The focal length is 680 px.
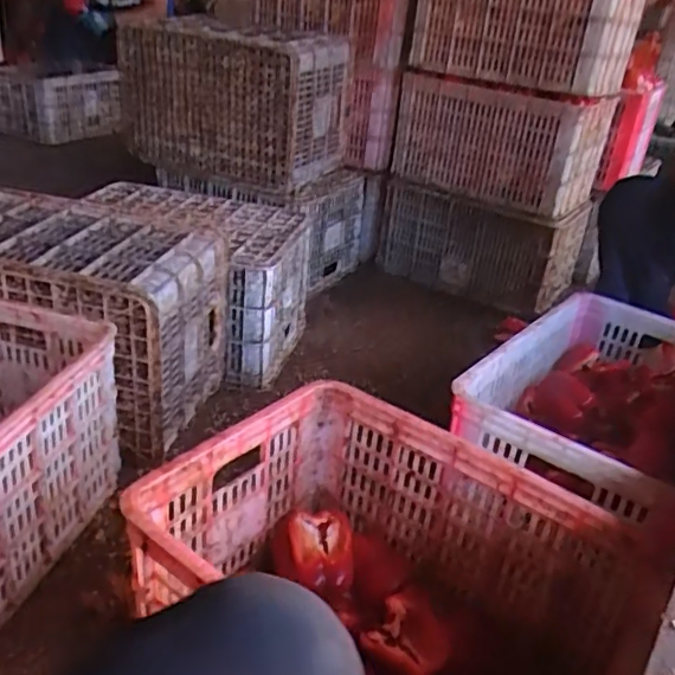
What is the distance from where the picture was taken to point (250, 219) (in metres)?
1.461

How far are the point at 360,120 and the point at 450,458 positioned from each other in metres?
1.209

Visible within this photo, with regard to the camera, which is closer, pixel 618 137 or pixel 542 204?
pixel 542 204

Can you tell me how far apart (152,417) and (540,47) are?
1.164 metres

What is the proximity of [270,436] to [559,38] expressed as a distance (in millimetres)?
1163

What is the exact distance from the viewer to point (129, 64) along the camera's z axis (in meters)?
1.571

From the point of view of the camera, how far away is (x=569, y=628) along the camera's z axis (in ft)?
2.647

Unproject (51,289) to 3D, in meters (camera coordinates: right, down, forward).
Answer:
(-0.433, -0.073, 1.025)

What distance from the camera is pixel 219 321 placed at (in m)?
1.293

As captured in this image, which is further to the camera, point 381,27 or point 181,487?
point 381,27

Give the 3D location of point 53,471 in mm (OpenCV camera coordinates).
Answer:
(-387, 184, 925)

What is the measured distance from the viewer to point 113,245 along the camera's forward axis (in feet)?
3.674

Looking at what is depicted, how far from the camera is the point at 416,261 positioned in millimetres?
1909

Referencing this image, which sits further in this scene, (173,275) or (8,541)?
(173,275)

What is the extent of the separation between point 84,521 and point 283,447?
372 millimetres

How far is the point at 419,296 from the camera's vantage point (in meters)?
1.924

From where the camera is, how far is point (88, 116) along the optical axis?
266.5 cm

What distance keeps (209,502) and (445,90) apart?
1.260m

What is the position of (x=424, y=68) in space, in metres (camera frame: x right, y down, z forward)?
(0.220, -0.680, 1.700)

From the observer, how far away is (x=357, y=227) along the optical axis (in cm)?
188.0

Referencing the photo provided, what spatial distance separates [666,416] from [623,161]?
110.1cm

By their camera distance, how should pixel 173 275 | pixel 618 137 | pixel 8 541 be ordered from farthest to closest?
pixel 618 137 → pixel 173 275 → pixel 8 541

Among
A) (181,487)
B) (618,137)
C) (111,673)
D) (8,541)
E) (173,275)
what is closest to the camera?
(111,673)
